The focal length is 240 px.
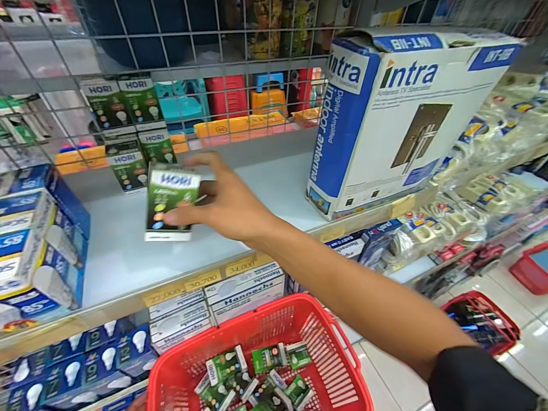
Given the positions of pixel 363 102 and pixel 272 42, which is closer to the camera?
pixel 363 102

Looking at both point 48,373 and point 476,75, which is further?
point 48,373

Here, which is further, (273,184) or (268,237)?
(273,184)

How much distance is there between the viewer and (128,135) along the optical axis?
45.4cm

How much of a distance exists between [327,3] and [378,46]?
0.377 metres

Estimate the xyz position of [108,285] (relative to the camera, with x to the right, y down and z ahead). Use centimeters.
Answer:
(-22.9, 11.0, 32.4)

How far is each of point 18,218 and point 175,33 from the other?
0.381 meters

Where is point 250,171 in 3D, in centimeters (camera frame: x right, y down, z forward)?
(-5.3, -7.7, 53.2)

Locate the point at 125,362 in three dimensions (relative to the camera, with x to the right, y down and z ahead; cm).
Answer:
(-29.0, 30.5, 45.9)

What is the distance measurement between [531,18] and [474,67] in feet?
3.316

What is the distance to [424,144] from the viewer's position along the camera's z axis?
1.200 feet

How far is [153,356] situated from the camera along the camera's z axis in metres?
0.493

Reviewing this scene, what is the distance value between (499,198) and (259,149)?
90.3cm

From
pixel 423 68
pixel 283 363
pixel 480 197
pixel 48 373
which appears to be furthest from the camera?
pixel 480 197

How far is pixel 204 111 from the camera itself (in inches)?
22.08

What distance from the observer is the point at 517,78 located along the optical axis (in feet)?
2.151

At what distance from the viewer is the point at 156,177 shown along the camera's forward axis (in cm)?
26.2

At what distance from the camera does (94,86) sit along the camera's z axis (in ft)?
1.261

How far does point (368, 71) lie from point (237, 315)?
1.757ft

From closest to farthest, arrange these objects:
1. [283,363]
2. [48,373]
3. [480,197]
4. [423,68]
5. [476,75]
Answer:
1. [423,68]
2. [476,75]
3. [48,373]
4. [283,363]
5. [480,197]

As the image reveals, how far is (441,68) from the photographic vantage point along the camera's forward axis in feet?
0.912

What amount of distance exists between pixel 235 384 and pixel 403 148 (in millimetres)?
656

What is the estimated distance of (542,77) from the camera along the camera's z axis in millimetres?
641
